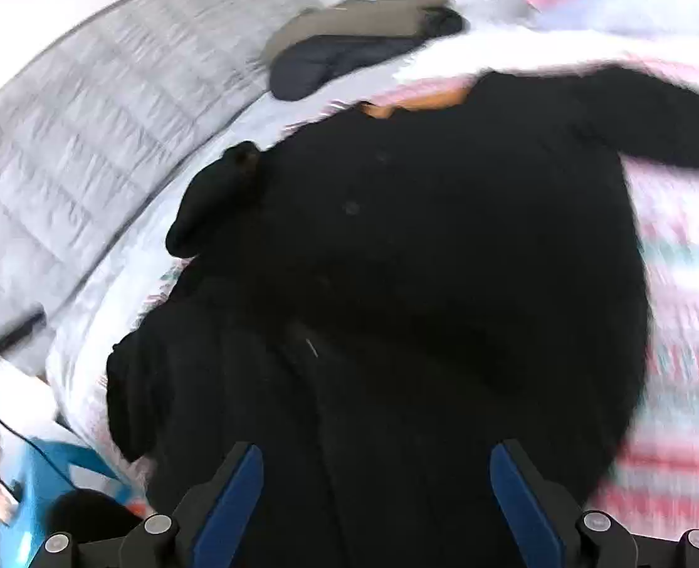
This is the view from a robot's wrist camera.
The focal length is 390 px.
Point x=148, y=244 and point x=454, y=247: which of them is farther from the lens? point x=148, y=244
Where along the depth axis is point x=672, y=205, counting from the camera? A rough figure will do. 22 cm
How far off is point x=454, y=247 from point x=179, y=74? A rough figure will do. 105 cm
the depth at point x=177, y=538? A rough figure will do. 6 cm
